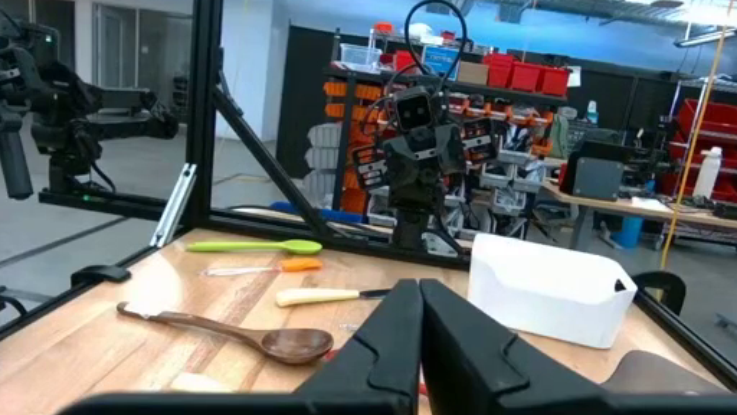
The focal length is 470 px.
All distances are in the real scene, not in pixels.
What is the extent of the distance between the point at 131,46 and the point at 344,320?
16.944 ft

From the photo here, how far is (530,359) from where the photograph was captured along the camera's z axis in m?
0.066

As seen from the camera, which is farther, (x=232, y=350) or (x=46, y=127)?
(x=46, y=127)

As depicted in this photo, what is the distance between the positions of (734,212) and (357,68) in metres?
2.160

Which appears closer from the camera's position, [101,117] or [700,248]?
[101,117]

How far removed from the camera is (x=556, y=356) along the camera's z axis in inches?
20.54

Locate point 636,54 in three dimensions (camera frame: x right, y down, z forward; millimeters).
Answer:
(2725, -1556, 4714)

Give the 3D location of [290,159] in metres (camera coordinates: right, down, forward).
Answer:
(-0.789, -0.482, 4.701)

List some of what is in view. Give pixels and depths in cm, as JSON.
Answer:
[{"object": "wooden spoon", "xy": [232, 333], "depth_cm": 46.7}]

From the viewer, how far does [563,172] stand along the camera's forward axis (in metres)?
2.331

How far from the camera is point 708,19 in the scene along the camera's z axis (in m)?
4.455

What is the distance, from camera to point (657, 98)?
4454 millimetres

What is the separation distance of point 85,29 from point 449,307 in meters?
5.697

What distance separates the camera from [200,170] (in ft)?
2.522

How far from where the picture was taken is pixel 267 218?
82.4cm

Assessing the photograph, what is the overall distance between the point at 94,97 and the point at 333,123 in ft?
7.448

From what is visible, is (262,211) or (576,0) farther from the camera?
(576,0)

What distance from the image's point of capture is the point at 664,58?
4.688 m
